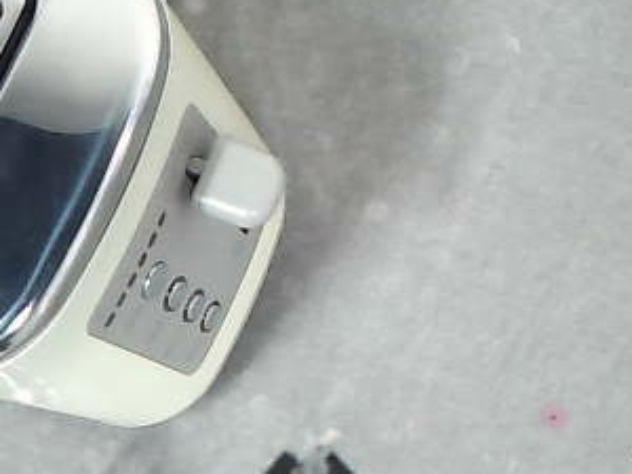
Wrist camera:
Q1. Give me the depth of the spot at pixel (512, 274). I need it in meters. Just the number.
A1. 0.43

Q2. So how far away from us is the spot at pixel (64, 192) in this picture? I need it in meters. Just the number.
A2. 0.28

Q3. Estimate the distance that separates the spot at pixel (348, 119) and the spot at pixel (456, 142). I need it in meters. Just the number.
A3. 0.05

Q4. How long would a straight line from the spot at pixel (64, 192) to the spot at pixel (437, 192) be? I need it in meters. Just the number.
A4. 0.21

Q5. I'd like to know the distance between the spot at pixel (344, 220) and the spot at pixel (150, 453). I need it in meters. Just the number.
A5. 0.14

